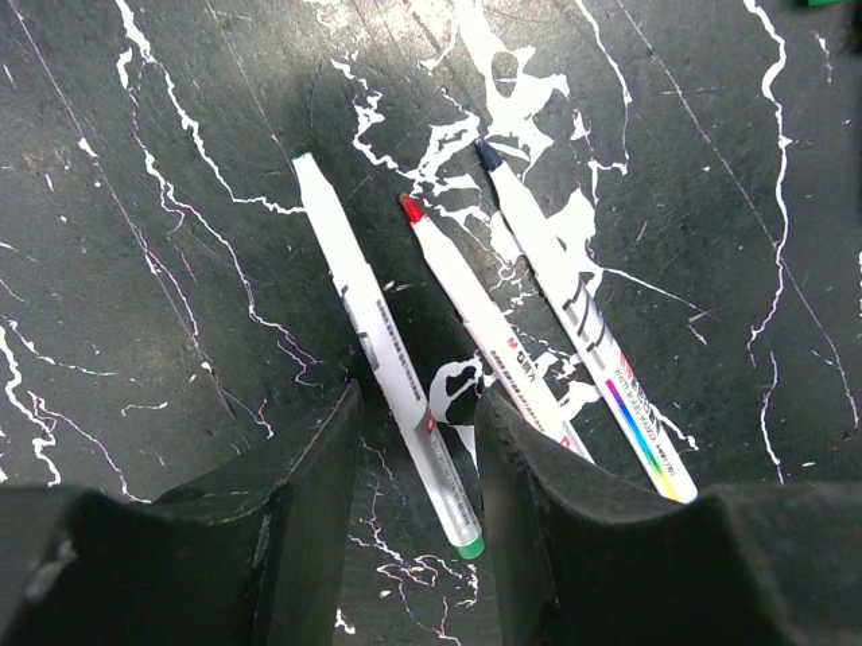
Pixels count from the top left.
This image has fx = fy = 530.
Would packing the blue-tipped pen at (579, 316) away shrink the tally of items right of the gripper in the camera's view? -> yes
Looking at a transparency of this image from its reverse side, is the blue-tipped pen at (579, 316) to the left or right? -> left
